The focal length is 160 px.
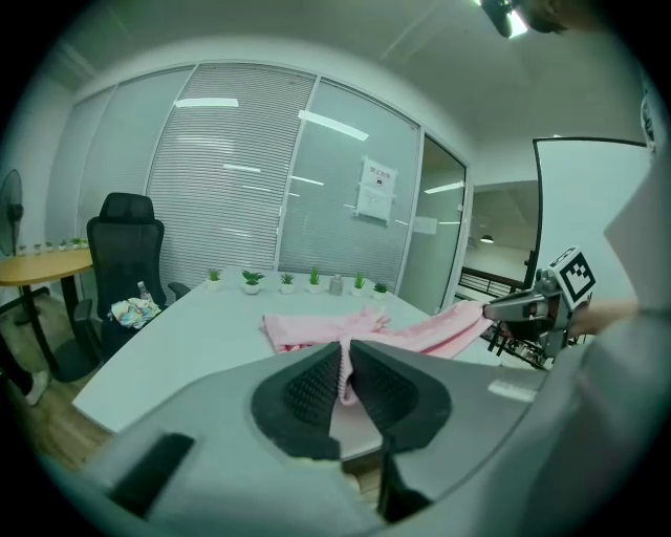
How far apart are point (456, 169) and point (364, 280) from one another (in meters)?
1.929

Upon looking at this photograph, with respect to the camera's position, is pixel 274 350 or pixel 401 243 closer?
pixel 274 350

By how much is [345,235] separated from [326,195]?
1.081 feet

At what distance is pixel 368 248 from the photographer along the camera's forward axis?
129.2cm

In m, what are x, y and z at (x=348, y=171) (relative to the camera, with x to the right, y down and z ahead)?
(0.063, -0.721, 1.102)

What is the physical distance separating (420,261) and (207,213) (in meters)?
2.077

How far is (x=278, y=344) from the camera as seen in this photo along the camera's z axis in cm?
32.9

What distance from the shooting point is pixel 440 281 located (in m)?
1.854

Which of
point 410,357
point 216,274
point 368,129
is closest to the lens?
point 410,357

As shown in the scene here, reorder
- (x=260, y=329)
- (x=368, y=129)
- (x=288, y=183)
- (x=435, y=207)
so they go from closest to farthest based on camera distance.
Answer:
1. (x=260, y=329)
2. (x=288, y=183)
3. (x=368, y=129)
4. (x=435, y=207)

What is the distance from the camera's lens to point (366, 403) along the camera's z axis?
87mm

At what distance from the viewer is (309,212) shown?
107.8cm

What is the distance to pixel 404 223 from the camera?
1363 millimetres

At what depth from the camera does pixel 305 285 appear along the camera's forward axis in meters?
0.825

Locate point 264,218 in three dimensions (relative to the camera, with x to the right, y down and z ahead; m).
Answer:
(-0.506, -0.317, 0.978)

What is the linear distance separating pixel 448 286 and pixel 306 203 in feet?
6.479

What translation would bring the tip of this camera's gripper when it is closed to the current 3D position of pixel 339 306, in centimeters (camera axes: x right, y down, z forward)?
(-1.3, 11.6, 52.9)

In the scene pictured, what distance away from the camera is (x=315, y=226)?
111.1 centimetres

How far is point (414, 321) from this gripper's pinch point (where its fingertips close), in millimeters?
595

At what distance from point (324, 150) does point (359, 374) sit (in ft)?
4.279

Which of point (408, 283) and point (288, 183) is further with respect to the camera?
point (408, 283)

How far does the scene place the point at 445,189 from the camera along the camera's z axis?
62.92 inches

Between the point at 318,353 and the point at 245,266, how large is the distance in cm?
110.7

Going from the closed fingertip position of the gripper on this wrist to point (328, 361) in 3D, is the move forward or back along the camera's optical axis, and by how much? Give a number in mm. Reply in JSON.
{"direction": "back", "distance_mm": 18}

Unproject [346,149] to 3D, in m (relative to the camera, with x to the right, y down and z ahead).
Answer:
(0.048, -0.897, 1.056)

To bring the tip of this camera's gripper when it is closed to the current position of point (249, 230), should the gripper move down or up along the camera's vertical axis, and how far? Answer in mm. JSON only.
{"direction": "up", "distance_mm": 292}
